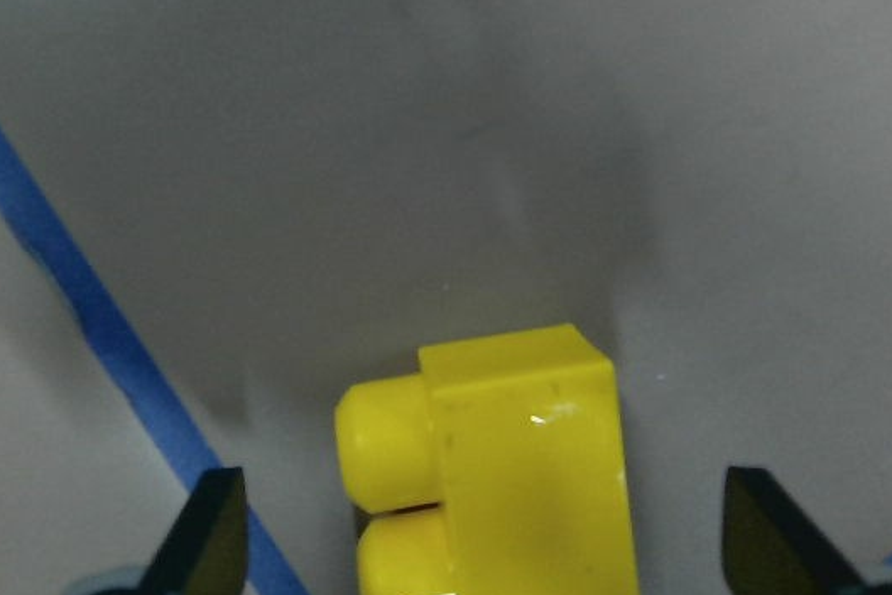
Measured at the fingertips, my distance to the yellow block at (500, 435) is 1.1 centimetres.
